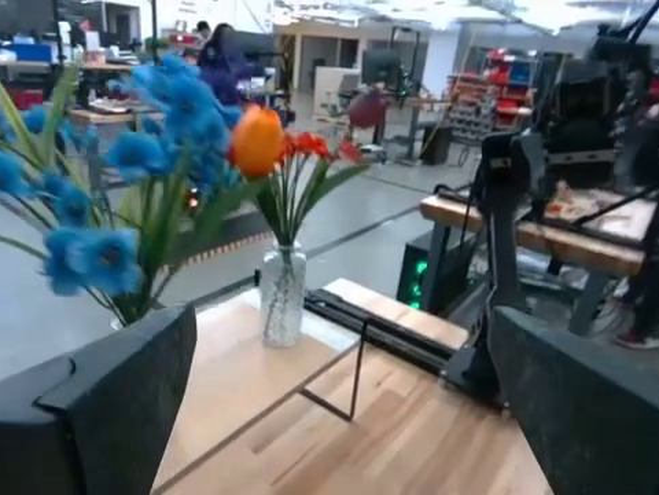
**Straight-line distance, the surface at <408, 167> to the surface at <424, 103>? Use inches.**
roughly 31.9 in

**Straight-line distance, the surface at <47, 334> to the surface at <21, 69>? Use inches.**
roughly 143.1 in

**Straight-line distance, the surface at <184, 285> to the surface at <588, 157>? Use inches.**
roughly 98.4 in

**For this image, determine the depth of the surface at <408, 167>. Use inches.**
It's 225.0 in away.

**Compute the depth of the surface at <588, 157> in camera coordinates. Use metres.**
The depth is 0.455 m.

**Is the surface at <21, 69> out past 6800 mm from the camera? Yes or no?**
no

